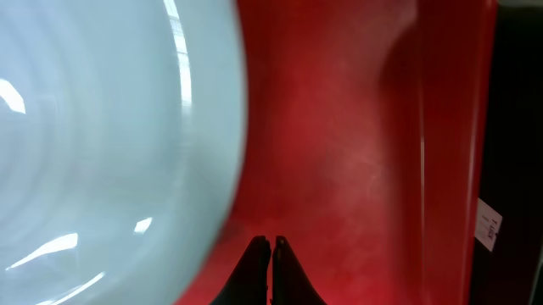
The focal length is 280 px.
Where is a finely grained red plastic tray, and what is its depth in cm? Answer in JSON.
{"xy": [340, 145], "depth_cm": 10.6}
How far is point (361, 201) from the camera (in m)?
0.12
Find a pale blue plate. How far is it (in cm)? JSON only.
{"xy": [101, 145], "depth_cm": 9.1}
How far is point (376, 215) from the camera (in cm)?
11.8
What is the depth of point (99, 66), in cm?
8.3
